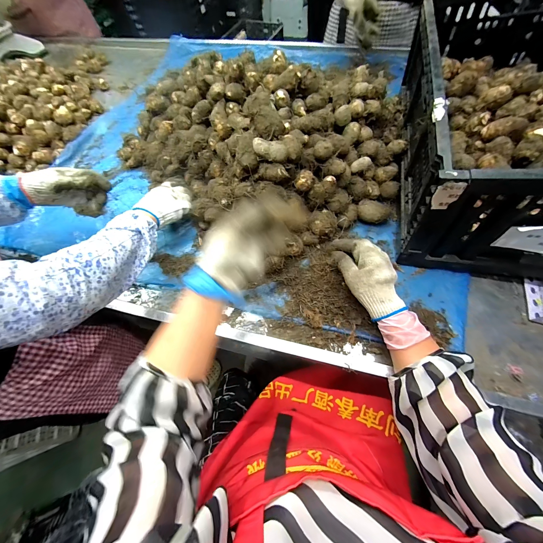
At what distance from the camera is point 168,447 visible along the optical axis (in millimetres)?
240

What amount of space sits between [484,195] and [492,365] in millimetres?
289

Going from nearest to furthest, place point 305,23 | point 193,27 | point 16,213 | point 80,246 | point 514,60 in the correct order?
point 80,246 < point 16,213 < point 514,60 < point 193,27 < point 305,23

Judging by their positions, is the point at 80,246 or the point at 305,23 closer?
the point at 80,246

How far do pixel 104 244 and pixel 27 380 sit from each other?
25.7cm

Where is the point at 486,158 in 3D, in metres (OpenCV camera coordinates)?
(0.385, -0.202, 0.422)

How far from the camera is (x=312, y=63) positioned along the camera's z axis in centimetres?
83.4

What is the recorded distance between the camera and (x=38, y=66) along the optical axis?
855 mm

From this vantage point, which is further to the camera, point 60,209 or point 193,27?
point 193,27

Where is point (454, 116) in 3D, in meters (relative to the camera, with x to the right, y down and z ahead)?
(0.399, -0.337, 0.514)

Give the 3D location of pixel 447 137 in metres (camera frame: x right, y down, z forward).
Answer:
(0.236, -0.180, 0.316)

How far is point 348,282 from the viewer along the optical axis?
1.338ft

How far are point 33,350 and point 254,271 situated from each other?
0.388m

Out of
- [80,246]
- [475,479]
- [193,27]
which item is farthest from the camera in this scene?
[193,27]

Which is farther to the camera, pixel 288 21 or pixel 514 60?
pixel 288 21

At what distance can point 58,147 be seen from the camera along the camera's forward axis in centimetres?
70.1

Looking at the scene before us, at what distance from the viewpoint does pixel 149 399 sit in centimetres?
26.1

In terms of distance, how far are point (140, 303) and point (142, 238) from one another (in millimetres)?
147

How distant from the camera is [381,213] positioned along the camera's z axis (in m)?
0.499

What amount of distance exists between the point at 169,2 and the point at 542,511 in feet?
7.349

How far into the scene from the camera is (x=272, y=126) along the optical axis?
42.6cm

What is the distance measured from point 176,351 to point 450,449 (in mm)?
347

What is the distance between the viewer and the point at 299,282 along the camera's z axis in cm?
47.5
